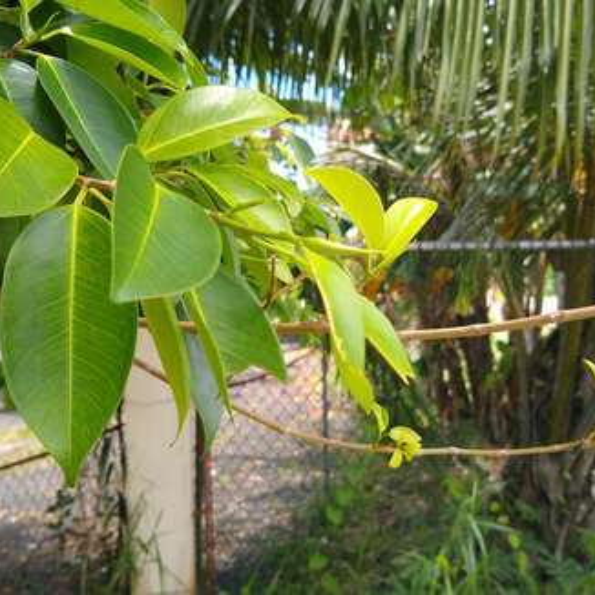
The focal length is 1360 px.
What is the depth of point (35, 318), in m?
0.564
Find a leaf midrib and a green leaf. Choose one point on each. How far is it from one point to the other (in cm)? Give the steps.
Leaf midrib: at (72, 333), depth: about 56.5 cm
Green leaf: at (66, 333), depth: about 56.5 cm
Difference across the image: about 0.2 cm
Depth difference = 56.5 - 56.5 = 0.0 cm
Straight-line distance = sqrt(difference across the image^2 + depth difference^2) = sqrt(0.2^2 + 0.0^2) = 0.2 cm
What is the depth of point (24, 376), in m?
0.563
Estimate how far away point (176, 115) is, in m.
0.600
